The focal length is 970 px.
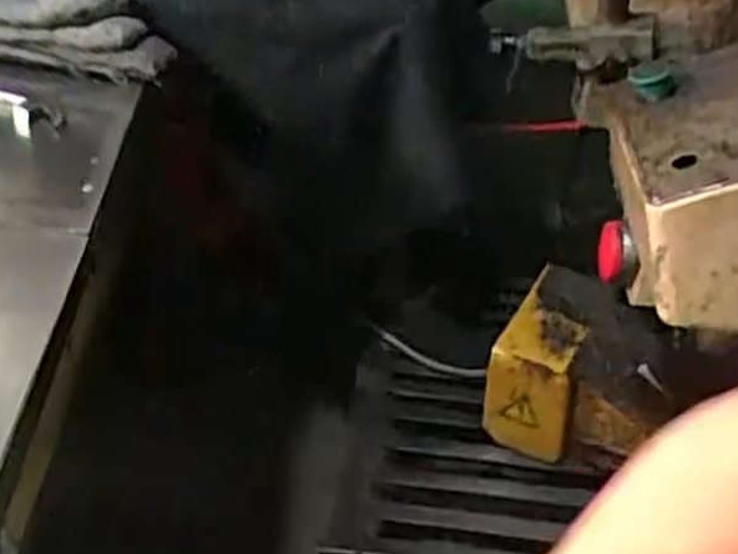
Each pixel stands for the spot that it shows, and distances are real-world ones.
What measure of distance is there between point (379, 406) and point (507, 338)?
215mm

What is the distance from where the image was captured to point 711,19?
4.063 ft

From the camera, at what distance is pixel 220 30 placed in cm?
109.3

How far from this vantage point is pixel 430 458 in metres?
1.27

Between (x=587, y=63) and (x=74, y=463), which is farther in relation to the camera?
(x=587, y=63)

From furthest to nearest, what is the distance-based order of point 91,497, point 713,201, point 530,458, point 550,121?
point 550,121 → point 530,458 → point 91,497 → point 713,201

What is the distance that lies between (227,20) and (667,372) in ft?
2.29

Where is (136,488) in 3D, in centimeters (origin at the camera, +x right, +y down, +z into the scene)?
(-27.8, 25.3, 116.9)

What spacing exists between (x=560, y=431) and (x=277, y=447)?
0.36 m

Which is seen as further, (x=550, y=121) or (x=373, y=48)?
(x=550, y=121)

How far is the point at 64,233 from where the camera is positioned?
0.80m

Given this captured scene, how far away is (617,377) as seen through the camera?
4.037 ft

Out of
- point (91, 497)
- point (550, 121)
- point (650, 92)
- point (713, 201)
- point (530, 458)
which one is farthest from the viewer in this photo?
point (550, 121)

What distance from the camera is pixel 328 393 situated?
50.78 inches

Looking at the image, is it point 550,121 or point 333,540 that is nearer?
point 333,540

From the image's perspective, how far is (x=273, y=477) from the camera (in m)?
1.17

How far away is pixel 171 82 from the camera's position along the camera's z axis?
1054 millimetres

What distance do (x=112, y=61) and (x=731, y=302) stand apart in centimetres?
64.7

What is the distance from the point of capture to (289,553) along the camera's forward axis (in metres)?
1.18

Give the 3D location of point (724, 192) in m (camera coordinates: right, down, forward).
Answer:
(0.284, -0.067, 0.778)

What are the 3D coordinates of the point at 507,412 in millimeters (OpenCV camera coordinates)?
(176, 171, 1240)

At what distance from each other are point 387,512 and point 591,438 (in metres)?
0.28

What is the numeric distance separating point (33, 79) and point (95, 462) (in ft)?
1.50
